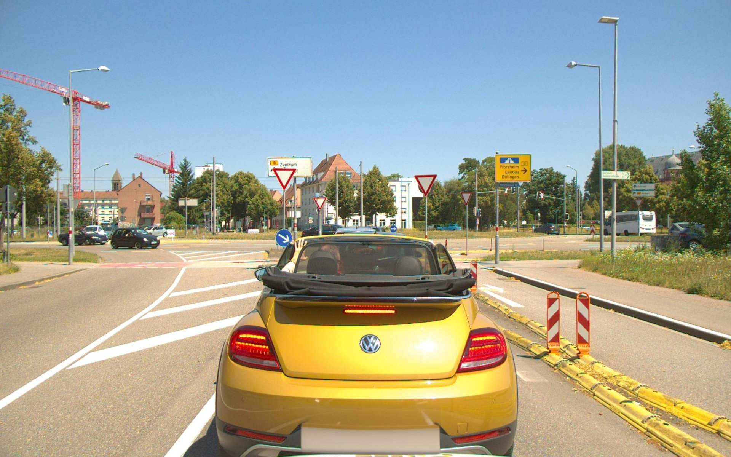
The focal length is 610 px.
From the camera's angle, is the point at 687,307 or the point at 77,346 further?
the point at 687,307

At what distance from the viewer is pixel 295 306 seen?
3.48 meters

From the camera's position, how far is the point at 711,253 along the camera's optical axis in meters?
21.9

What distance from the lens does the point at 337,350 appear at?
3.23 metres

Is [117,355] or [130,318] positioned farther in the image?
[130,318]

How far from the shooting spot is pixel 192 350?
757cm

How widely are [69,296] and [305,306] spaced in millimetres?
13392

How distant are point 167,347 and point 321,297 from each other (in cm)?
500

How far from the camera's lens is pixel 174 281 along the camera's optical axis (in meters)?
18.2

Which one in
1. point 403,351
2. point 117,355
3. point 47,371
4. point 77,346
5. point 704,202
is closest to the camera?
point 403,351

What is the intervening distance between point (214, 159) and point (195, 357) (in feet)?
215

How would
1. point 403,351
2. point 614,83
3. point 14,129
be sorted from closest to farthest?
point 403,351
point 614,83
point 14,129

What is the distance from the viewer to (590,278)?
1675 cm

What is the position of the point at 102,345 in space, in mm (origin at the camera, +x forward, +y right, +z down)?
(8189, -3588, 1527)

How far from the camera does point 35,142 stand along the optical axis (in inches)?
1430

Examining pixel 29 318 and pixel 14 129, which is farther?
pixel 14 129

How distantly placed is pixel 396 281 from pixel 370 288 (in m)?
0.18

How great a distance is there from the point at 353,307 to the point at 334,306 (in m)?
0.11

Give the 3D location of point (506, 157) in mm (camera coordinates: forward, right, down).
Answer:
(25776, 5660, -2673)

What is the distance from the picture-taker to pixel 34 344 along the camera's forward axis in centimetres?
843

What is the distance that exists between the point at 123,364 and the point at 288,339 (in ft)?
14.4

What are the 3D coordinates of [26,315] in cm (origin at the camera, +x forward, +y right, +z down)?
(1160, -650, 162)

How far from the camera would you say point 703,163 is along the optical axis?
2481 cm
